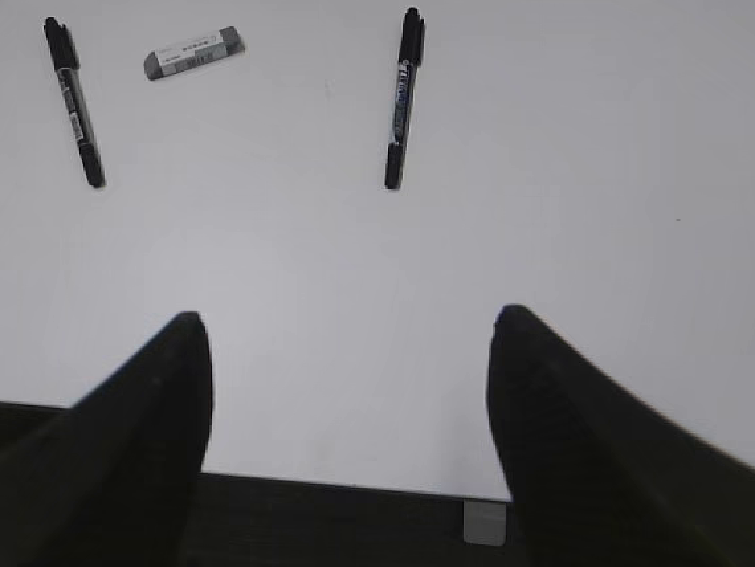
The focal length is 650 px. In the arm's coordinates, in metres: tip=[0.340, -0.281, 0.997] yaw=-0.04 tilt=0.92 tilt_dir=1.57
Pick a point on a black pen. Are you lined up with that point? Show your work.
Black pen: pixel (66, 62)
Spot straight below the gripper: (368, 493)
Error right in the image ≈ -0.188 m
Error up in the image ≈ 0.261 m
Image right, in the arm's axes = (cos(yaw), sin(yaw)) = (cos(-0.04), sin(-0.04)) = (0.999, -0.040)
Image up, in the arm's axes = (-sin(yaw), cos(yaw)) = (0.040, 0.999)
Move = error right × image right + error up × image up = -0.188 × (0.999, -0.040) + 0.261 × (0.040, 0.999) = (-0.177, 0.268) m
Goal = tip + move = (0.340, -0.281) + (-0.177, 0.268) = (0.163, -0.013) m
Length of the move = √((-0.177)² + 0.268²) = 0.321 m
Lined up (within 0.02 m)? 0.321 ≥ 0.02, so no
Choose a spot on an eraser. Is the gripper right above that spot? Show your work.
Eraser: pixel (184, 56)
Spot straight below the gripper: (368, 493)
Error right in the image ≈ -0.113 m
Error up in the image ≈ 0.263 m
Image right, in the arm's axes = (cos(yaw), sin(yaw)) = (cos(-0.04), sin(-0.04)) = (0.999, -0.040)
Image up, in the arm's axes = (-sin(yaw), cos(yaw)) = (0.040, 0.999)
Move = error right × image right + error up × image up = -0.113 × (0.999, -0.040) + 0.263 × (0.040, 0.999) = (-0.102, 0.267) m
Goal = tip + move = (0.340, -0.281) + (-0.102, 0.267) = (0.238, -0.014) m
Length of the move = √((-0.102)² + 0.267²) = 0.286 m
Lined up (within 0.02 m)? 0.286 ≥ 0.02, so no
